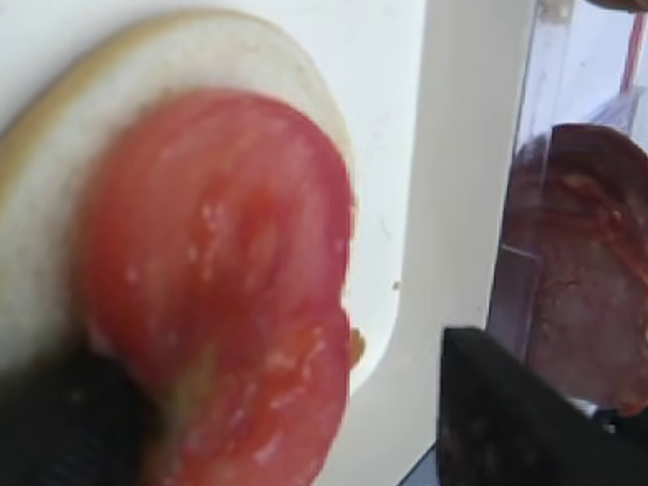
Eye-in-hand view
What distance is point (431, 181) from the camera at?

about 0.215 m

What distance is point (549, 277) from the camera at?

about 0.231 m

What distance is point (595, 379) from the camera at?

about 0.236 m

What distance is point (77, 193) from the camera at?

about 0.109 m

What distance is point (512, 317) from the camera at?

about 0.242 m

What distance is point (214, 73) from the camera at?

about 0.123 m

